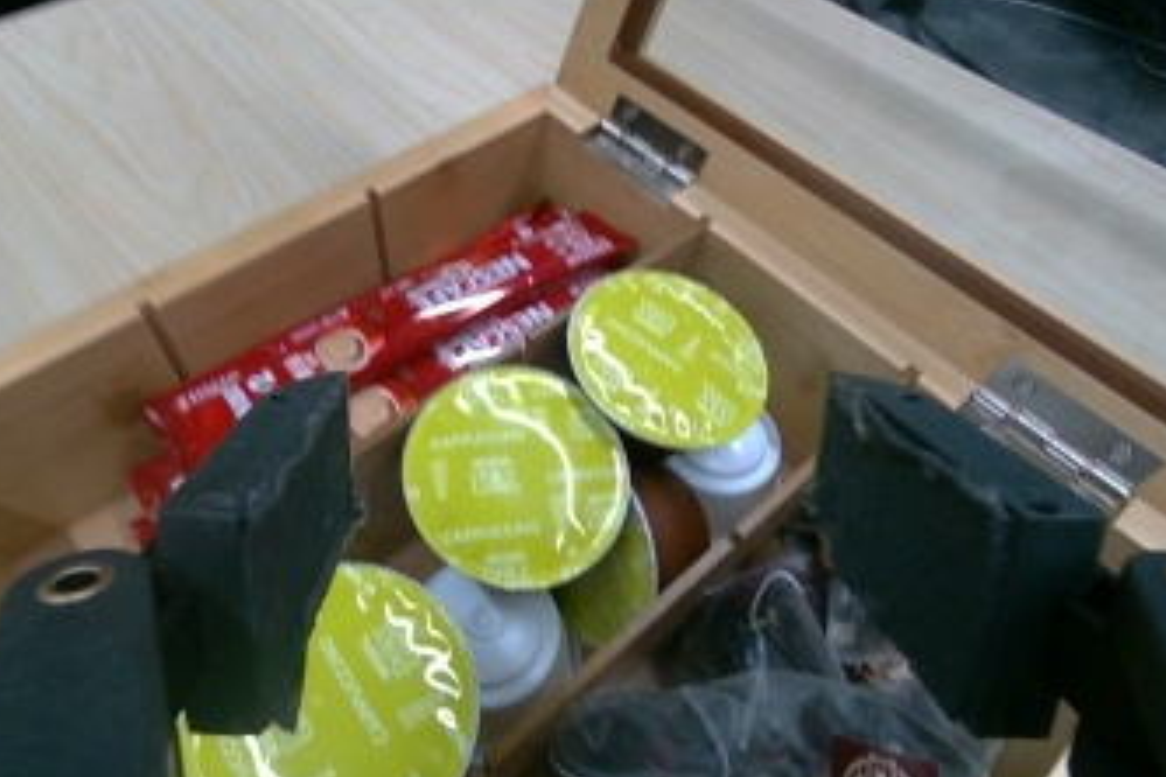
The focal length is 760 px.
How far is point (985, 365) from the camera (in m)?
0.189
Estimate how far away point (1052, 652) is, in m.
0.063
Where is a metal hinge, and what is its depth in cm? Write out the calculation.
Position in the image: (635, 138)
Opposite edges: (631, 174), (664, 124)
Span in pixels = sqrt((664 - 631)^2 + (174 - 124)^2) = 60 px
True span ≈ 1.9 cm
Depth = focal length * true span / span in pixels = 760 * 1.9 / 60 = 24.1 cm
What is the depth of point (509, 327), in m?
0.227
